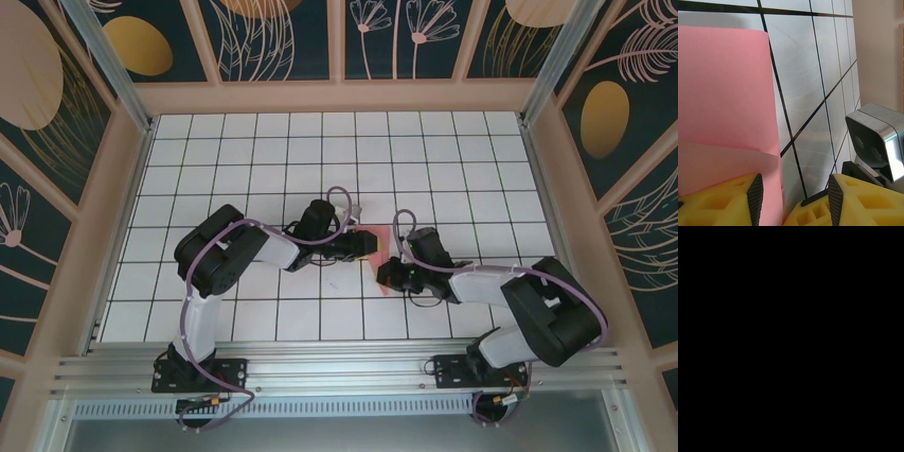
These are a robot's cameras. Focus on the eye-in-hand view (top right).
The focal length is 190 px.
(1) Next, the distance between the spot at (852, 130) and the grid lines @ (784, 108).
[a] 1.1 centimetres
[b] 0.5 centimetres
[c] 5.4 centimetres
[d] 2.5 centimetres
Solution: c
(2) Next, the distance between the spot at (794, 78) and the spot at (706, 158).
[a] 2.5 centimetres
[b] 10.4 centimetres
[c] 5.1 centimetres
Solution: b
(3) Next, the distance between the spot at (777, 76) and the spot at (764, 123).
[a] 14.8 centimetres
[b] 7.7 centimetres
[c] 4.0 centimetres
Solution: c
